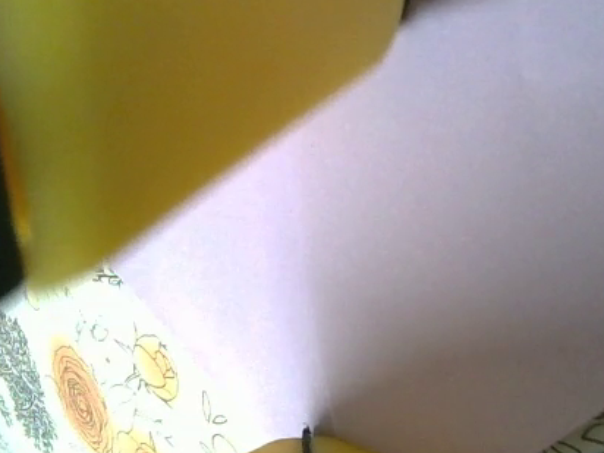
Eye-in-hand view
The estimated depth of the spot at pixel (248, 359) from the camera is 100 mm.
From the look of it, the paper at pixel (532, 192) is 57 mm from the camera.
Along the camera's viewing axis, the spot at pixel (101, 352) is 148 mm out.
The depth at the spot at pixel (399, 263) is 71 mm.
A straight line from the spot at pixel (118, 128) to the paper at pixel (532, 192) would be 42 mm long.
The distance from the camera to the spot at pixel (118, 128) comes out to 30 mm.
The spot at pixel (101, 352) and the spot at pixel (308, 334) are 82 mm apart.
